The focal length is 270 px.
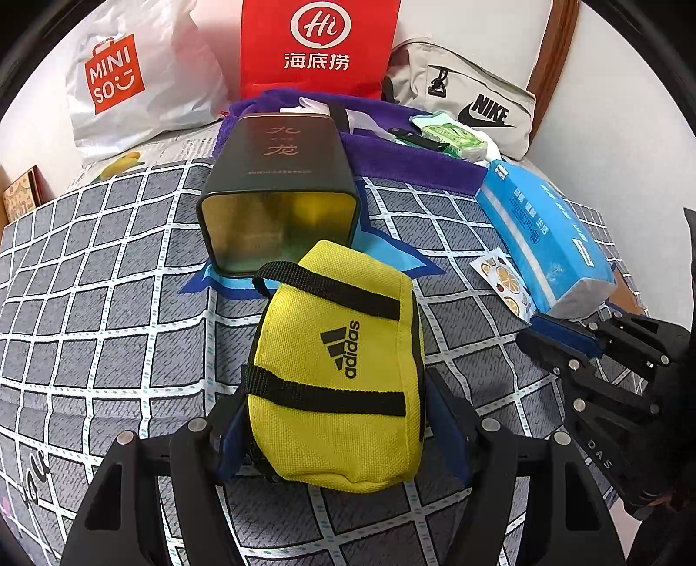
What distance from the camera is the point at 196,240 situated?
16.0 centimetres

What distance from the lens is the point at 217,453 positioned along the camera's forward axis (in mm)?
65

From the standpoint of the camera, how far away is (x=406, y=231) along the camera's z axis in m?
0.193

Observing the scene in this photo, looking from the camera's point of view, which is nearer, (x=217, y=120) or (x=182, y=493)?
(x=182, y=493)

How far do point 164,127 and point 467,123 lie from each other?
47.7cm

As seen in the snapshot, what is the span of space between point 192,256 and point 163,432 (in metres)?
0.109

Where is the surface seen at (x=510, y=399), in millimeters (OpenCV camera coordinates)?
(100, 58, 130)

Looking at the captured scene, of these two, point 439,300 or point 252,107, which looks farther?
point 252,107

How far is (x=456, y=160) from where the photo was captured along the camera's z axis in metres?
0.219

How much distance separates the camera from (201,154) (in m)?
0.237

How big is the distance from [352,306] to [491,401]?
0.321 feet

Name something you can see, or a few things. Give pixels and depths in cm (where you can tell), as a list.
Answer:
- dark tin box (279, 192): 11.0 cm
- white Miniso bag (126, 79)
- purple towel (413, 161): 22.0 cm
- red Hi paper bag (320, 48)
- grey Nike bag (474, 109): 33.4 cm

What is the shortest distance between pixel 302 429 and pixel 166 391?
0.248 ft

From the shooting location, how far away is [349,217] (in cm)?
12.9

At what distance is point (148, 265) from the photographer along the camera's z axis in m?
0.143

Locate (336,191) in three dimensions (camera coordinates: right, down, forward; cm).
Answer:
(-0.3, -5.1, 11.5)

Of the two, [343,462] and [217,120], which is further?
[217,120]

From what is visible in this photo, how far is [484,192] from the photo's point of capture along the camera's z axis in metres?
0.235
